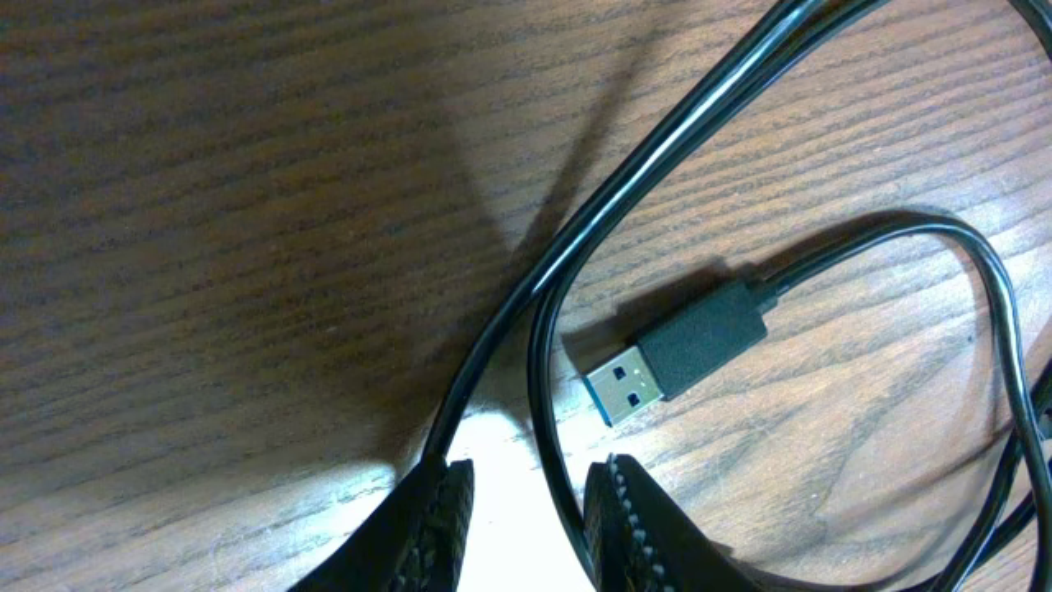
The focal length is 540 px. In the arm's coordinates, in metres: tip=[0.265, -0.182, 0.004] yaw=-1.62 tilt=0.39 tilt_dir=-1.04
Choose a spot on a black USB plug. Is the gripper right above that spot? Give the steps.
Black USB plug: at (702, 336)
Where the gripper would land: (500, 442)
Error right in the picture ~ 0.041 m
Error up in the picture ~ 0.021 m
Picture right, in the arm's axes = (cos(yaw), sin(yaw)) = (cos(-1.62), sin(-1.62)) = (-0.049, -0.999)
Picture up, in the arm's axes = (-sin(yaw), cos(yaw)) = (0.999, -0.049)
Move = error right * picture right + error up * picture up = 0.041 * (-0.049, -0.999) + 0.021 * (0.999, -0.049) = (0.019, -0.042) m
Target = tip + move = (0.265, -0.182) + (0.019, -0.042) = (0.284, -0.224) m
Distance to move = sqrt(0.019**2 + (-0.042)**2) = 0.046 m
Lined up (within 0.02 m)? 0.046 >= 0.02, so no
